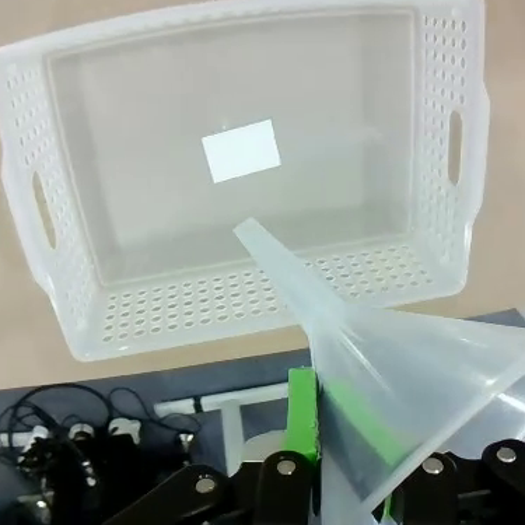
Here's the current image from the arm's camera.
What length does the small white label have? Answer: Best guess, 4.9 cm.
Is the small white label's width bigger than 6 cm? Answer: nope
Which of these two is further from the camera: the funnel, the small white label? Answer: The small white label lies farther out.
